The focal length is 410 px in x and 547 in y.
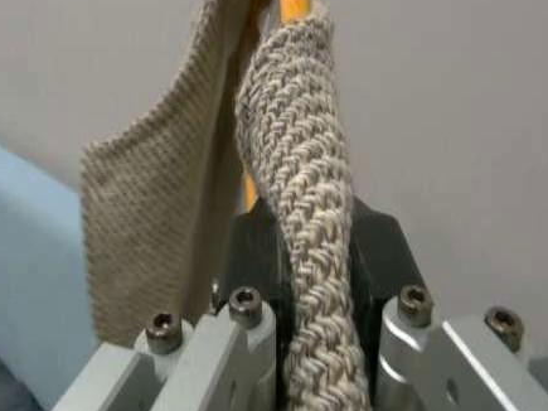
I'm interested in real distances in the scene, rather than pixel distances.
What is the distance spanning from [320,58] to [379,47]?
43.4 cm

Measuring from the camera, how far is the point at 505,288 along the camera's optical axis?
0.516 metres

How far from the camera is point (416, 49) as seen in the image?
0.514 m

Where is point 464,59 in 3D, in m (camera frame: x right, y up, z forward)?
(0.226, 0.129, 0.489)

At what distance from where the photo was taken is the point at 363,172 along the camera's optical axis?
1.900 ft

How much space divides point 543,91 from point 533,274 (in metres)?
0.164

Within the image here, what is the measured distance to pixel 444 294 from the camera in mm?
539

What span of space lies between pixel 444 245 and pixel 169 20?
1.606 ft

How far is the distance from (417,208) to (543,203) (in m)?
0.143

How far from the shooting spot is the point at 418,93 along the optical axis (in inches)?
20.62

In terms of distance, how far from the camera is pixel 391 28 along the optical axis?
20.55 inches

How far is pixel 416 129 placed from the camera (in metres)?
0.535

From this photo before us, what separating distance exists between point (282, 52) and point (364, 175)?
46.4 cm

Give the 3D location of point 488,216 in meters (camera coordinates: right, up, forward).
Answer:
(0.267, -0.010, 0.512)

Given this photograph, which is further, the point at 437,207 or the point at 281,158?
the point at 437,207

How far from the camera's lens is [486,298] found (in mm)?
526

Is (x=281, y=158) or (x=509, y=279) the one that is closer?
(x=281, y=158)

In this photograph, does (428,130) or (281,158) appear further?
(428,130)

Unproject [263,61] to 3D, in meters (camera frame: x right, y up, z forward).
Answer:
(-0.003, 0.035, 0.132)

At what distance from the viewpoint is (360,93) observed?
561mm

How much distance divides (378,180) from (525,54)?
205 mm
